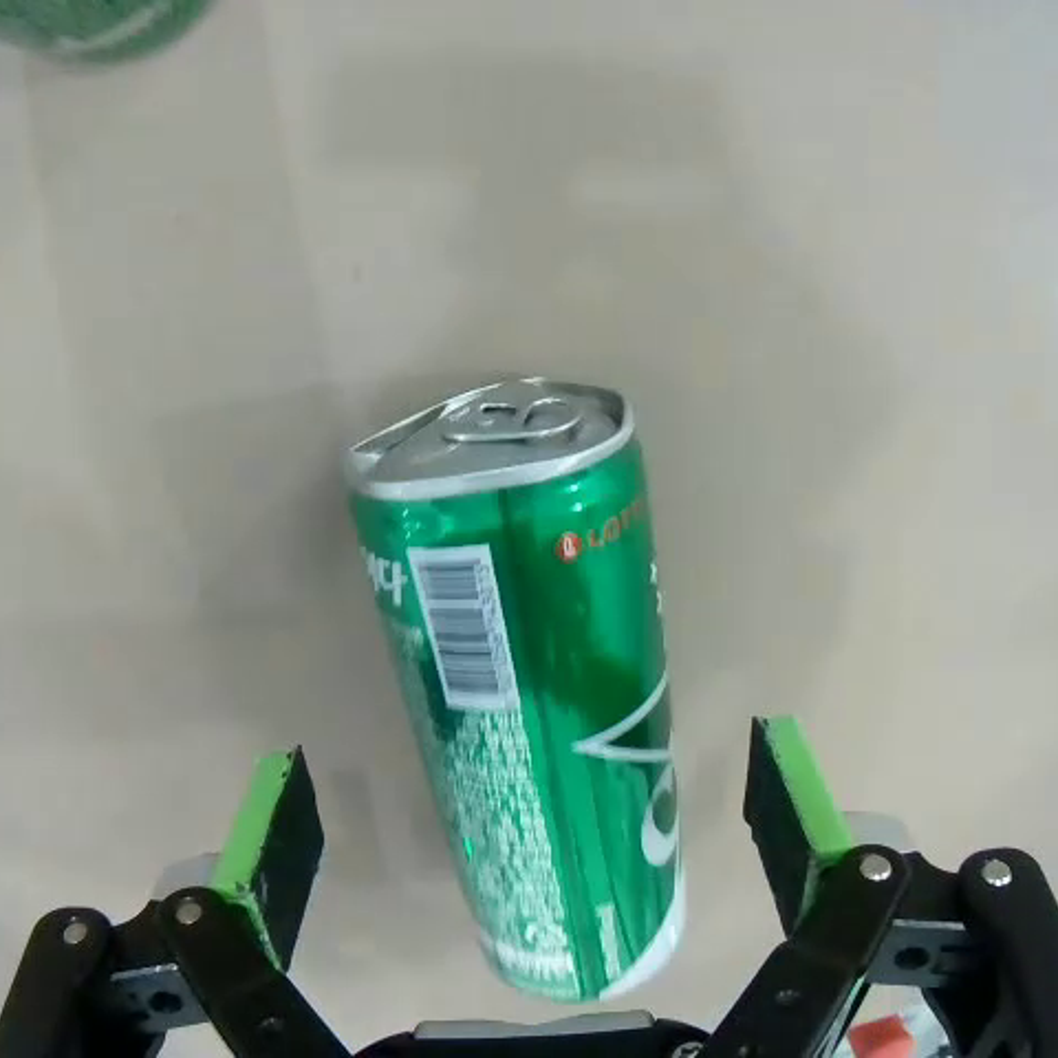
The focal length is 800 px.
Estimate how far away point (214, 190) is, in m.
0.14
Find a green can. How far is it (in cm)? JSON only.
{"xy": [503, 512], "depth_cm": 11.6}
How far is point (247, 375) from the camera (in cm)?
15.5
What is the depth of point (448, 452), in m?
0.13
